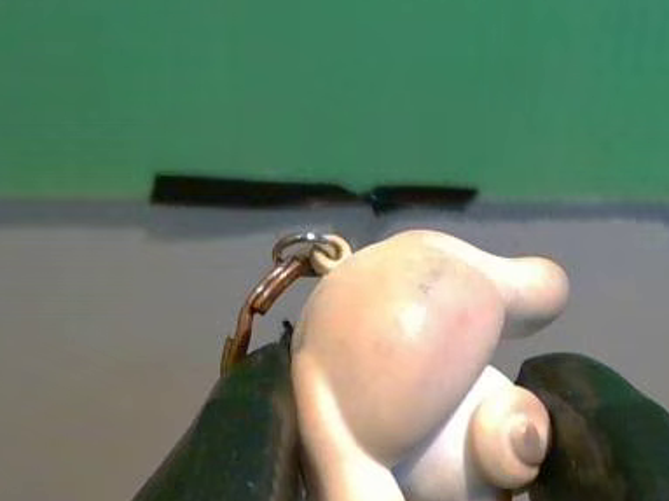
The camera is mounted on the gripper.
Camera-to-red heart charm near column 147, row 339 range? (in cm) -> I can't spot any red heart charm.
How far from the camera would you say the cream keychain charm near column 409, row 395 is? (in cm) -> approx. 7.8 centimetres
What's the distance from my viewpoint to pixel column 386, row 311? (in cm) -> approx. 8.2 centimetres
